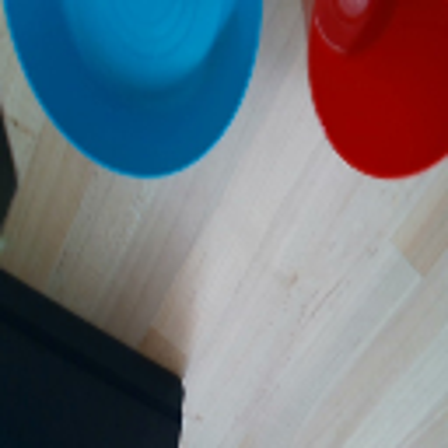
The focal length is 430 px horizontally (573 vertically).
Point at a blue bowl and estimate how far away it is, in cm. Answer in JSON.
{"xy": [134, 120], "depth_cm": 23.1}
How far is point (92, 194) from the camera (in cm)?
26.9
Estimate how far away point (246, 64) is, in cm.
20.7
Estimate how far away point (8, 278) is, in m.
0.280
